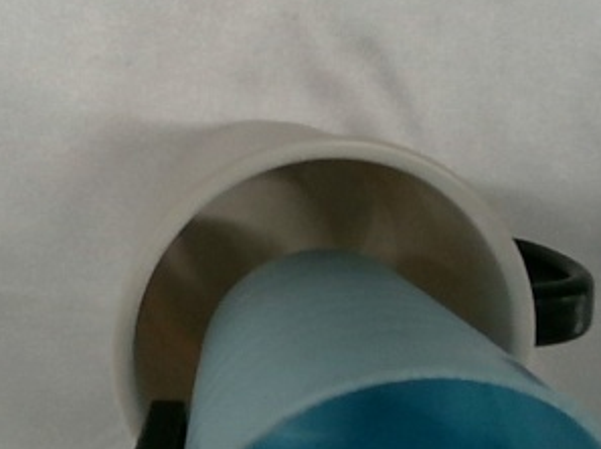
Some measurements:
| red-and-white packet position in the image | not visible |
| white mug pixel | (278, 219) |
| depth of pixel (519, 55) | 10.3in |
